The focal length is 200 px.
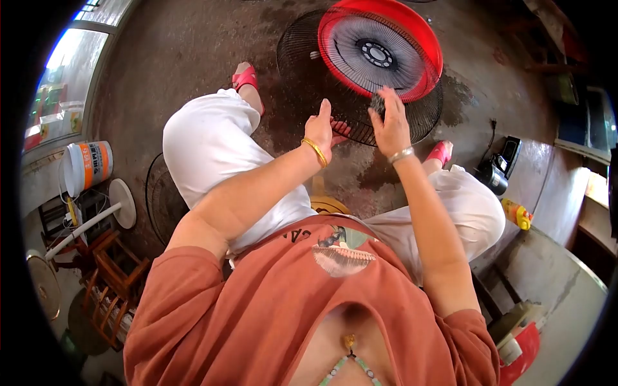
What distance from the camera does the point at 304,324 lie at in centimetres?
15.6

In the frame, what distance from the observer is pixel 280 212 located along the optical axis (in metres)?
0.386

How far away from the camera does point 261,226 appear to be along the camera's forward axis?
1.147ft

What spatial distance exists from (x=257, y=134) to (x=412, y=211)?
60.4cm

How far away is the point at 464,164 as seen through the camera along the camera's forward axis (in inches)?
28.72

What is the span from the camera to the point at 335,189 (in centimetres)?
78.1

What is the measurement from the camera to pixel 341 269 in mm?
243

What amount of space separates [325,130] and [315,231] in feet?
0.567

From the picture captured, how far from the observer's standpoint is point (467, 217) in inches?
12.60

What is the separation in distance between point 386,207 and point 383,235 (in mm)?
393

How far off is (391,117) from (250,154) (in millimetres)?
263

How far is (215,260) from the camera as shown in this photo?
22.1cm

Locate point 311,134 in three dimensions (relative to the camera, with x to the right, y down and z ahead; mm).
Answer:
(-18, -105, 329)

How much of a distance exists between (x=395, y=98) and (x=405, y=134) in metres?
0.077

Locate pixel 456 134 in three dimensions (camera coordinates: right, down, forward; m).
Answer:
(0.590, -0.271, 0.696)

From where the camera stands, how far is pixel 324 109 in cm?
34.6

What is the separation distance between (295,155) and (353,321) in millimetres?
251

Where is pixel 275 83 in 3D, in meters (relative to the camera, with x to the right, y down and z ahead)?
(-0.170, -0.412, 0.628)
